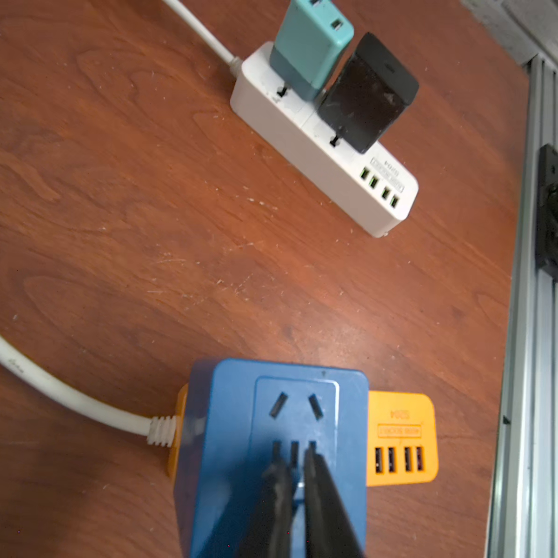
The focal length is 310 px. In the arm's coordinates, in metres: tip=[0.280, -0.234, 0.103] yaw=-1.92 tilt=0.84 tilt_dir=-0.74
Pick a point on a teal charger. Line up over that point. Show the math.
Teal charger: at (308, 43)
Spot straight below the gripper: (300, 461)
Offset right in the image ≈ 0.022 m
Offset up in the image ≈ 0.214 m
Image right, in the arm's axes = (cos(yaw), sin(yaw)) = (cos(-1.92), sin(-1.92)) = (-0.342, -0.940)
Image up, in the arm's axes = (-sin(yaw), cos(yaw)) = (0.940, -0.342)
Move = offset right × image right + offset up × image up = 0.022 × (-0.342, -0.940) + 0.214 × (0.940, -0.342) = (0.194, -0.094) m
New position = tip + move = (0.280, -0.234) + (0.194, -0.094) = (0.474, -0.328) m
Distance to move = √(0.194² + (-0.094)²) = 0.216 m
Lined up before moving (within 0.02 m)? 0.216 ≥ 0.02, so no
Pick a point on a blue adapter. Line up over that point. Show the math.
Blue adapter: at (231, 435)
Spot straight below the gripper: (300, 461)
Offset right in the image ≈ -0.022 m
Offset up in the image ≈ 0.009 m
Image right, in the arm's axes = (cos(yaw), sin(yaw)) = (cos(-1.92), sin(-1.92)) = (-0.342, -0.940)
Image up, in the arm's axes = (-sin(yaw), cos(yaw)) = (0.940, -0.342)
Move = offset right × image right + offset up × image up = -0.022 × (-0.342, -0.940) + 0.009 × (0.940, -0.342) = (0.016, 0.018) m
New position = tip + move = (0.280, -0.234) + (0.016, 0.018) = (0.296, -0.216) m
Distance to move = √(0.016² + 0.018²) = 0.024 m
Lined up before moving (within 0.02 m)? 0.024 ≥ 0.02, so no
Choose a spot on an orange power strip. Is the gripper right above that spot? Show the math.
Orange power strip: at (401, 421)
Spot straight below the gripper: (300, 461)
Offset right in the image ≈ 0.096 m
Offset up in the image ≈ 0.001 m
Image right, in the arm's axes = (cos(yaw), sin(yaw)) = (cos(-1.92), sin(-1.92)) = (-0.342, -0.940)
Image up, in the arm's axes = (-sin(yaw), cos(yaw)) = (0.940, -0.342)
Move = offset right × image right + offset up × image up = 0.096 × (-0.342, -0.940) + 0.001 × (0.940, -0.342) = (-0.032, -0.091) m
New position = tip + move = (0.280, -0.234) + (-0.032, -0.091) = (0.248, -0.325) m
Distance to move = √((-0.032)² + (-0.091)²) = 0.096 m
Lined up (within 0.02 m)? 0.096 ≥ 0.02, so no
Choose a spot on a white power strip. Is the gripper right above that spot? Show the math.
White power strip: at (324, 154)
Spot straight below the gripper: (300, 461)
Offset right in the image ≈ 0.049 m
Offset up in the image ≈ 0.168 m
Image right, in the arm's axes = (cos(yaw), sin(yaw)) = (cos(-1.92), sin(-1.92)) = (-0.342, -0.940)
Image up, in the arm's axes = (-sin(yaw), cos(yaw)) = (0.940, -0.342)
Move = offset right × image right + offset up × image up = 0.049 × (-0.342, -0.940) + 0.168 × (0.940, -0.342) = (0.141, -0.104) m
New position = tip + move = (0.280, -0.234) + (0.141, -0.104) = (0.421, -0.338) m
Distance to move = √(0.141² + (-0.104)²) = 0.175 m
Lined up (within 0.02 m)? 0.175 ≥ 0.02, so no
